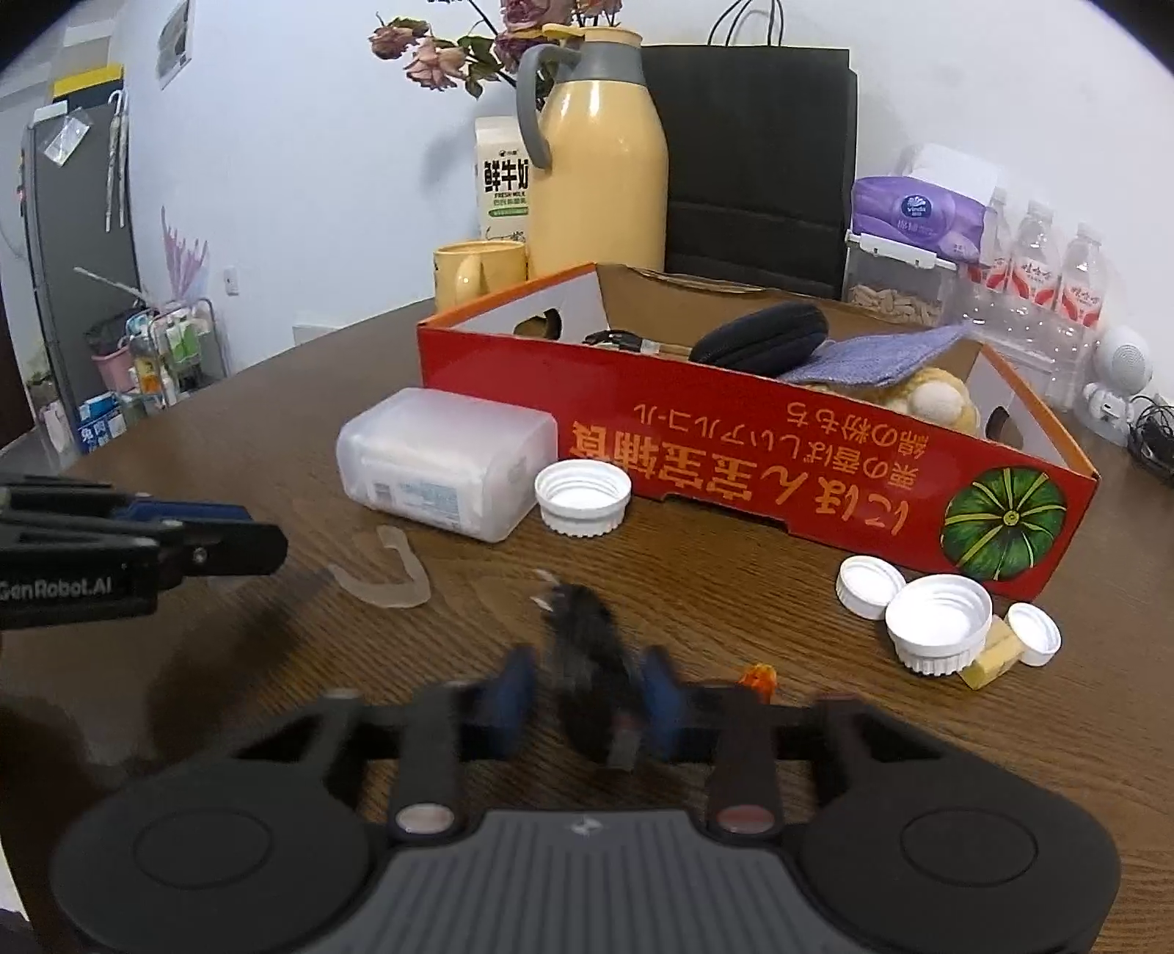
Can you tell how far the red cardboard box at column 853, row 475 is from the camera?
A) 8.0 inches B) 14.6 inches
A
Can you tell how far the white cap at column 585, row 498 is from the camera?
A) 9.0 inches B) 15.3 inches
A
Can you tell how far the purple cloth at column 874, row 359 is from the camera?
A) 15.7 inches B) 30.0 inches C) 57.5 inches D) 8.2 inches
D
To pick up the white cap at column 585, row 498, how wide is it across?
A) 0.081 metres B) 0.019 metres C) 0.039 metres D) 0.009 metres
C
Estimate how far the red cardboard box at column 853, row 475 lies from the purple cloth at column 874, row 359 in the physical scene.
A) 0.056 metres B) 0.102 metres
A
